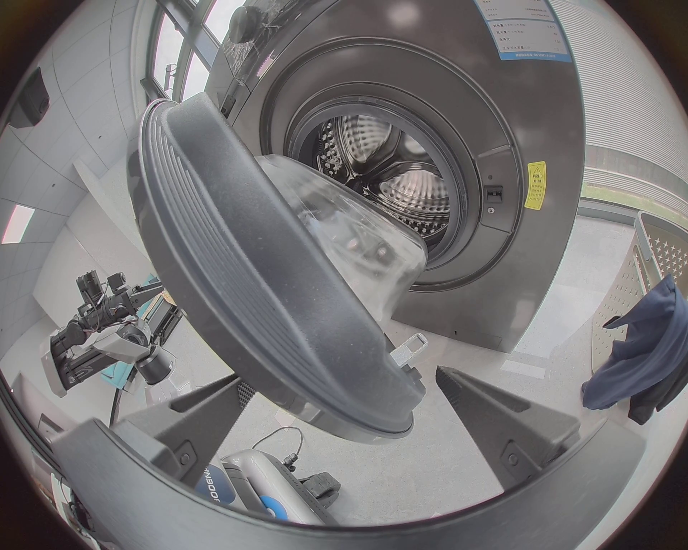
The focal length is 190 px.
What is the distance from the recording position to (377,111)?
161mm

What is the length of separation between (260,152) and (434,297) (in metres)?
0.467

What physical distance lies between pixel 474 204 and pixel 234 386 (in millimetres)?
269

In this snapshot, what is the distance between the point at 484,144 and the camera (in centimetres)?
12.9

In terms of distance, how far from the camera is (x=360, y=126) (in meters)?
0.452

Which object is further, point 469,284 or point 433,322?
point 433,322

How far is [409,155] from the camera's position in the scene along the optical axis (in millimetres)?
433

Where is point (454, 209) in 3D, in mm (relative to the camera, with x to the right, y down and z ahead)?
(137, -82, 206)

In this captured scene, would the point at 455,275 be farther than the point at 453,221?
Yes

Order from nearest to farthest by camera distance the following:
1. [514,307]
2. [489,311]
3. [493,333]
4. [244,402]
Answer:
[244,402]
[514,307]
[489,311]
[493,333]

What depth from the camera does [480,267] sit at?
24.6cm

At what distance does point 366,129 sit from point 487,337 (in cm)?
63.7

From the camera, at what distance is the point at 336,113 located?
18.4 cm

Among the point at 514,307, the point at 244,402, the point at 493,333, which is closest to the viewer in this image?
the point at 244,402

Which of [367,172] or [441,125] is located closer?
[441,125]

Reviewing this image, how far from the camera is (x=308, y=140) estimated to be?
26.1cm

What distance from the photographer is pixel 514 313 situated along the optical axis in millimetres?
264

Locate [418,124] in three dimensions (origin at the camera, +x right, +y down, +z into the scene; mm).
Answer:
(76, -155, 153)

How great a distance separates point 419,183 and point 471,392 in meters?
0.541

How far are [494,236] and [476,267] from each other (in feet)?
0.224

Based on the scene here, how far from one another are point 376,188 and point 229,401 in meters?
0.640

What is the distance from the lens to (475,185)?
168mm

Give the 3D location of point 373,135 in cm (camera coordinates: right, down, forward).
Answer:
(8.1, -39.3, 44.8)
